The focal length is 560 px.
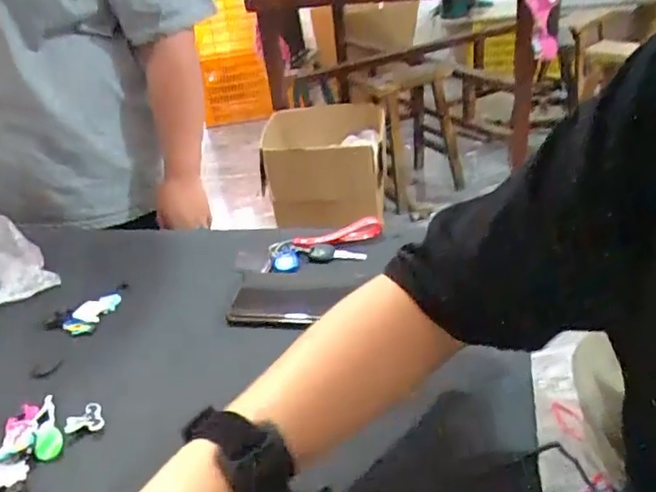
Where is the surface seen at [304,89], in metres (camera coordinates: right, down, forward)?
(-0.108, -0.726, 2.620)

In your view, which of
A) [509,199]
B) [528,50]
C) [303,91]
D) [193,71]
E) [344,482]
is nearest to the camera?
[509,199]

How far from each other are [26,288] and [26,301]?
1.5 cm

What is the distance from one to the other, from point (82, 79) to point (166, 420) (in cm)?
63.4

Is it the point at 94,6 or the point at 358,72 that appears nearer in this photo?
the point at 94,6

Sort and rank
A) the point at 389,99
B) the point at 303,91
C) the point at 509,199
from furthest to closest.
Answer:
the point at 303,91 > the point at 389,99 > the point at 509,199

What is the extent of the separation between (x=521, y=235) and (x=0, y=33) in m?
0.791

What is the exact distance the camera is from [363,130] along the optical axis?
2.221 meters

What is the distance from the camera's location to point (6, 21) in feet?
2.580

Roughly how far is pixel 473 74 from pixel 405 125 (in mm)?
382

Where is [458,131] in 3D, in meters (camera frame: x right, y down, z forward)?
(0.591, -0.516, 2.553)

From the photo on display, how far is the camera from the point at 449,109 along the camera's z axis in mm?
2430

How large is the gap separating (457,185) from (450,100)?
41.9cm

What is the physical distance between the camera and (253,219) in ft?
8.872

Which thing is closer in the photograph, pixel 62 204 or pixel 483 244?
pixel 483 244

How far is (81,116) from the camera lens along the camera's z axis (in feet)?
2.959

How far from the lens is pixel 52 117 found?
2.958 feet

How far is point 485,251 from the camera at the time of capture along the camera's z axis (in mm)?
347

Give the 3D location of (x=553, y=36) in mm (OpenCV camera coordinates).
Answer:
(756, -703, 1890)

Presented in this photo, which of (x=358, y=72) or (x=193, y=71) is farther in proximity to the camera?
(x=358, y=72)

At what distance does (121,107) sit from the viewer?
937mm

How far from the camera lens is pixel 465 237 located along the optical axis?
13.59 inches

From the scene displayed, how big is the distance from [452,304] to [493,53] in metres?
2.609
